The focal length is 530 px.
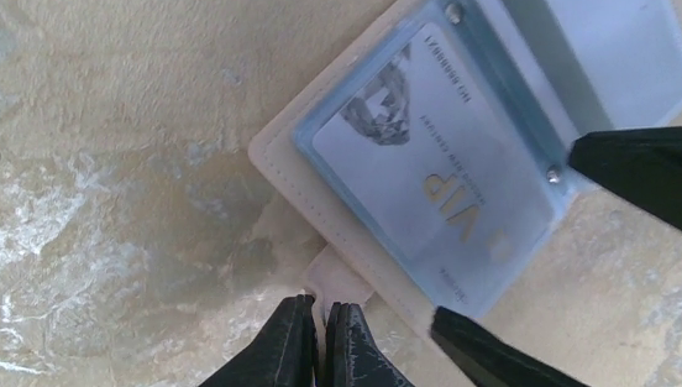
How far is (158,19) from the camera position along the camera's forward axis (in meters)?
0.143

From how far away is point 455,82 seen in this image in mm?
167

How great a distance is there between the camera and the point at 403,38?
15.9 cm

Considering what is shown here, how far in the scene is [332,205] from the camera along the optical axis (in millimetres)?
165

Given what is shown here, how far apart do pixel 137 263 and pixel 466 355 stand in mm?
94

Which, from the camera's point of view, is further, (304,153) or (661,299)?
(661,299)

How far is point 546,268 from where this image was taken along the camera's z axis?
0.212m

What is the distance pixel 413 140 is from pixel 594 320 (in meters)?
0.132

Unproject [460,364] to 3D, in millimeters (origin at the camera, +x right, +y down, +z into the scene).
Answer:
(31, 44, 135)

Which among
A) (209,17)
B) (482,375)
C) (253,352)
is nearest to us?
(253,352)

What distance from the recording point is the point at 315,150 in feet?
0.513

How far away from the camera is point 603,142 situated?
0.504ft

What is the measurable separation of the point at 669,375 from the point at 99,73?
28.4 centimetres

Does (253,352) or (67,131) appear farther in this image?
(67,131)

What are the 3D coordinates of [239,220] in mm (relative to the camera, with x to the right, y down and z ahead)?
(-31, 8, 161)

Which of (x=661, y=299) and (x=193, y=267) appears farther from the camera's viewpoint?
(x=661, y=299)

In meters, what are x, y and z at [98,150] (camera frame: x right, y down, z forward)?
(-0.065, -0.011, 0.143)

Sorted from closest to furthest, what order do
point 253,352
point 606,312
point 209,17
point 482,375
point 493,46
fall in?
point 253,352 < point 482,375 < point 209,17 < point 493,46 < point 606,312

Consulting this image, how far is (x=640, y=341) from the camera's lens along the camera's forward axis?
243 mm

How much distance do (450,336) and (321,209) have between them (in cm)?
5.6

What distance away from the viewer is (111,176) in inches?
5.72

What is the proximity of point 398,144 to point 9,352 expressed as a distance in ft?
0.408

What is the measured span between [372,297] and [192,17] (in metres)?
0.104
